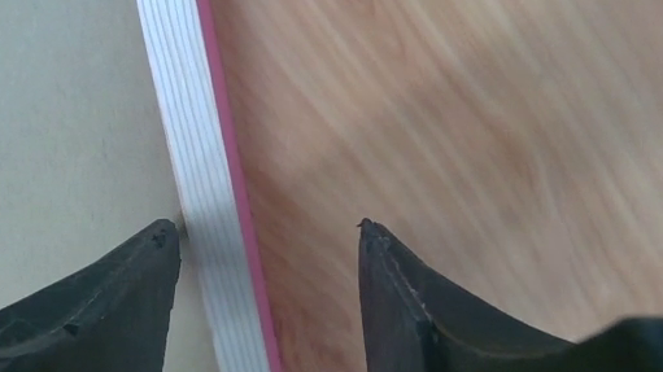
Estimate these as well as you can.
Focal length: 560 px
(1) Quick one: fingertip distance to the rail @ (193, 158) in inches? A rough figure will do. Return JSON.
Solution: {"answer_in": 1}
